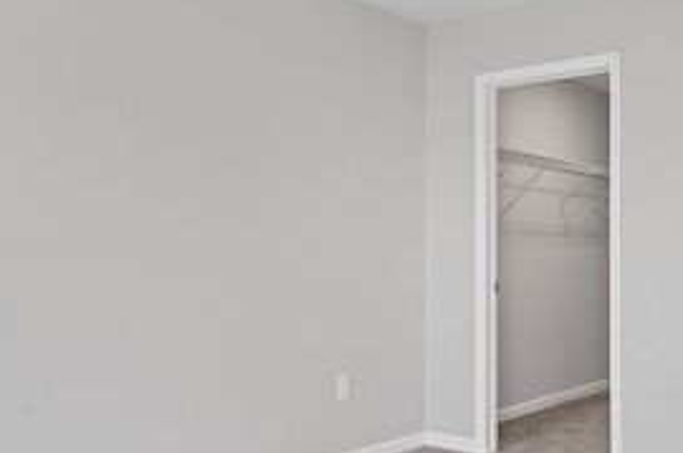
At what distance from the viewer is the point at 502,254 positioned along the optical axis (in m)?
5.16

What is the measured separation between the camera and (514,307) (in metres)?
5.23

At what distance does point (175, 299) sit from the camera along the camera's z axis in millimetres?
3500

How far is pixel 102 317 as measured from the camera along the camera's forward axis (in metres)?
3.28

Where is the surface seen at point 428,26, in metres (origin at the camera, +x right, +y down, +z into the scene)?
(0.51, -1.11, 4.65)

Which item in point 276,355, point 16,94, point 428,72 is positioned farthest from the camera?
point 428,72

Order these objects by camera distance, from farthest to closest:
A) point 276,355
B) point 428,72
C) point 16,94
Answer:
point 428,72
point 276,355
point 16,94

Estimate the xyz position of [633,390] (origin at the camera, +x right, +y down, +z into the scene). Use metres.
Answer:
(1.38, 0.78, 3.70)

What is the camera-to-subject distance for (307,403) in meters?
3.97

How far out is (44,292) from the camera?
10.3 feet

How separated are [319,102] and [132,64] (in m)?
0.97

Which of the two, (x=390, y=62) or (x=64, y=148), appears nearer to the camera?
(x=64, y=148)

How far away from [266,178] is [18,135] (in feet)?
3.51

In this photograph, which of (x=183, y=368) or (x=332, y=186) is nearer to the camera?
(x=183, y=368)

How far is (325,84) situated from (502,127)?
1.46 meters

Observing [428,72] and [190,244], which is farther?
[428,72]

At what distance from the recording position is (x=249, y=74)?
3.80m

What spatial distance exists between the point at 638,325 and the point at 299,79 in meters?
1.97

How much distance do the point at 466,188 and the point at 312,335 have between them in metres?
1.16

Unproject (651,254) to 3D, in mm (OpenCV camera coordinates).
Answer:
(1456, 128, 3686)

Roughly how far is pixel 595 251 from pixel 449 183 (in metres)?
2.05

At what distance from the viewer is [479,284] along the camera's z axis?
14.2ft

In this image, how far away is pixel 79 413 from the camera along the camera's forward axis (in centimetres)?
319
